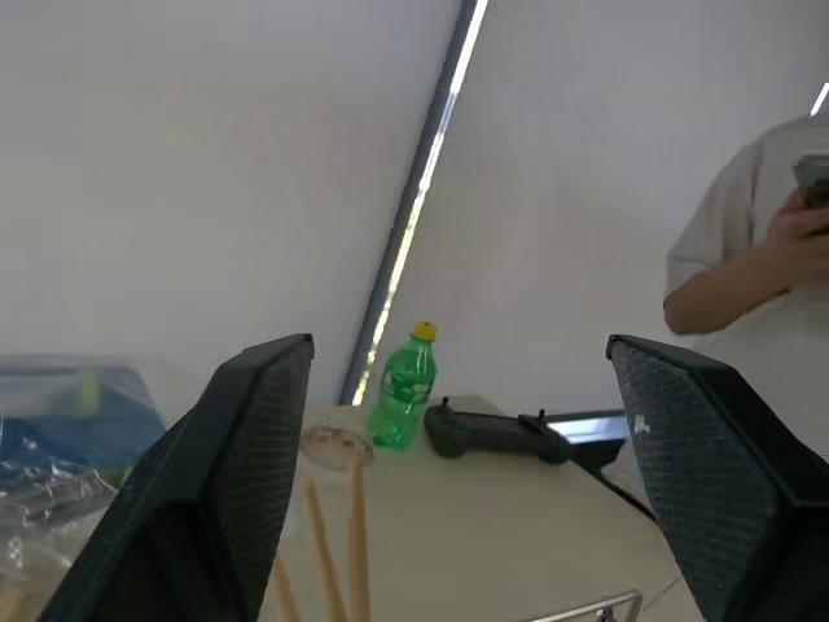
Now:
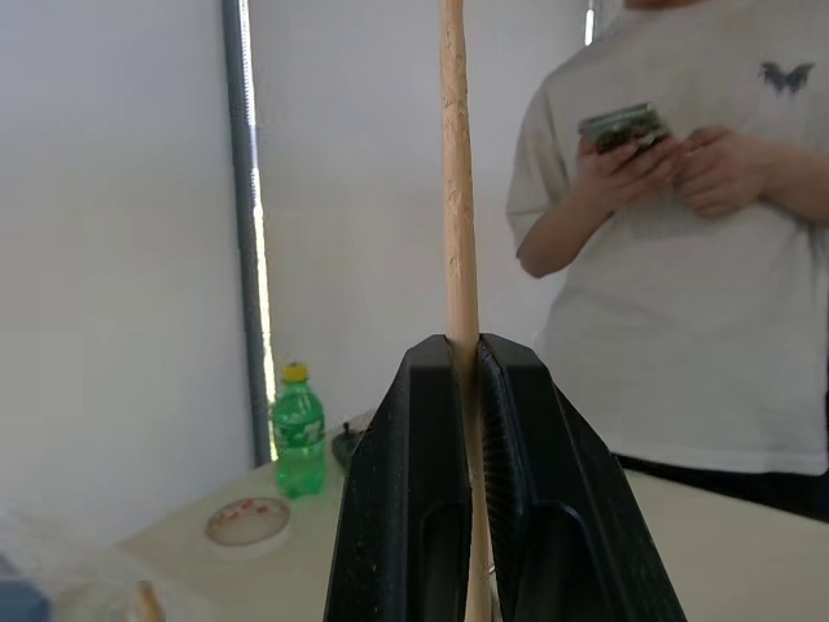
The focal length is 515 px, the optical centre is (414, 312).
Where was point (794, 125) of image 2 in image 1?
out of view
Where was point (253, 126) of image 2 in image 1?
[454, 93]
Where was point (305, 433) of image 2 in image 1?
[412, 390]
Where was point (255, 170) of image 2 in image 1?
[439, 137]
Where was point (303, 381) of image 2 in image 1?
[429, 342]
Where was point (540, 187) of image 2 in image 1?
[718, 240]
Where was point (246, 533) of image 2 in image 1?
[332, 458]
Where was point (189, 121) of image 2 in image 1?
[399, 73]
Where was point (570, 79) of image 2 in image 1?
[795, 140]
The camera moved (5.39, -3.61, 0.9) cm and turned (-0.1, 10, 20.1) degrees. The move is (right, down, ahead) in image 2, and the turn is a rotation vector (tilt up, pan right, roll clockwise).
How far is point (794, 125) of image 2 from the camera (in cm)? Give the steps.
In image 1: out of view, so can't triangulate
Depth ≈ 61.2 cm
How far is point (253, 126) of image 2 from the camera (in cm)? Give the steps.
In image 1: (454, 93)
Lens distortion: small
With the camera's turn undone = (454, 93) rotated by (0.1, -10, -20.1) degrees = (286, 104)
Parallax in x = 286 - 253 = 33 px
Pixels from centre = 286 - 414 = -128 px
Depth = (focal length * move right - pixels from centre * move ahead) / parallax = (515 * 5.39 - (-128) * 0.9) / 33 = (2775.85 - (-115.2)) / 33 = 2891.05 / 33 = 87.6 cm
